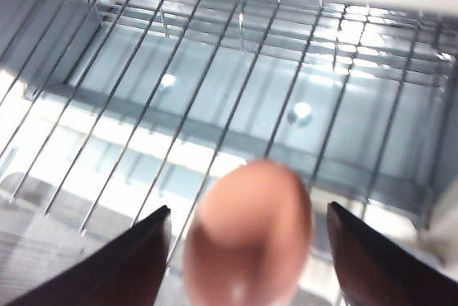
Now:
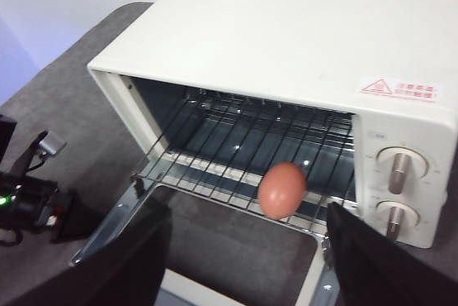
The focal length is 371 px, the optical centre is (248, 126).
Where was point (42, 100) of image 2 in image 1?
out of view
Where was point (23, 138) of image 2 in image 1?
out of view
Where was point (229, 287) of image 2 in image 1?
out of view
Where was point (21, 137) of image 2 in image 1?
out of view
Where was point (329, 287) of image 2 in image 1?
out of view
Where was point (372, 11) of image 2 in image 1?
out of view
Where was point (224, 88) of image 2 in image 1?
out of view
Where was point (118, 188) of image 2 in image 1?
out of view
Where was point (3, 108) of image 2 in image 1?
out of view
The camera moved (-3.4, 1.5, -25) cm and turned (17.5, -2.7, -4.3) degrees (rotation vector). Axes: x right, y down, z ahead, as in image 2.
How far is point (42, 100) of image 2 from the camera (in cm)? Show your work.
In image 1: out of view, so can't triangulate
Depth by eye ≈ 76.2 cm
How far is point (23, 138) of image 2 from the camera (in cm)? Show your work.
In image 1: out of view, so can't triangulate
Depth by eye ≈ 68.7 cm
